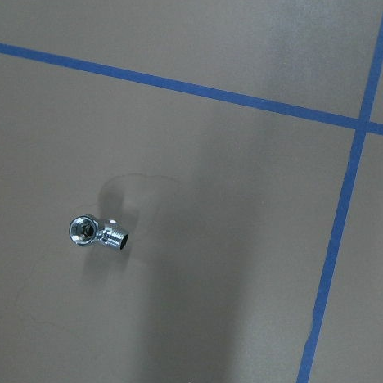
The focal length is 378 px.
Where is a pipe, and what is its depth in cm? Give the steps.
Location: (97, 234)
Endpoints: (68, 228), (127, 234)
Apparent span = √((127 - 68)² + (234 - 228)²) = 59 px
Real span ≈ 4.8 cm
Distance = focal length · real span / apparent span = 378 · 4.8 / 59 = 30.8 cm
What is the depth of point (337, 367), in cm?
34.2
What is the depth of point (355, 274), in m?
0.345
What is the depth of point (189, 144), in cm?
36.5
